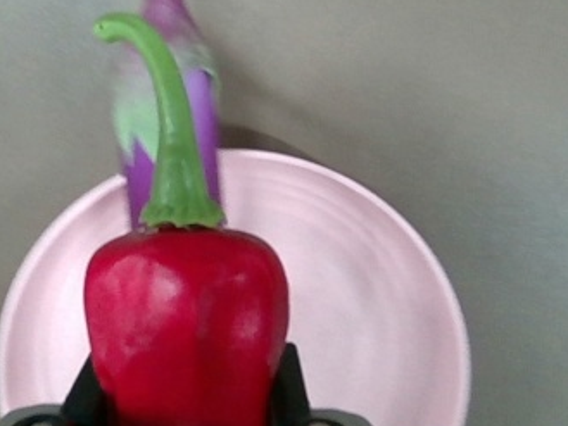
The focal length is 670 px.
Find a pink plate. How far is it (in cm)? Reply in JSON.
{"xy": [378, 326], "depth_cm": 29.2}
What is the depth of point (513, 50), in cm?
28.6
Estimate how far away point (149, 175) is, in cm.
21.8
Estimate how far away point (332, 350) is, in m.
0.295
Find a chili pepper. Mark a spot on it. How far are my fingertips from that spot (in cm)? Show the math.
Where the fingertips would meet: pixel (194, 404), depth: about 16.4 cm
Chili pepper: pixel (187, 295), depth: about 12.6 cm
Ahead = object depth - fingertip depth = 12.6 - 16.4 = -3.8 cm
Right of the fingertips: about 0.1 cm
Down from the fingertips: about -3.5 cm
Total distance = sqrt(ahead^2 + right^2 + down^2) = sqrt((-3.8)^2 + 0.1^2 + (-3.5)^2) = 5.2 cm
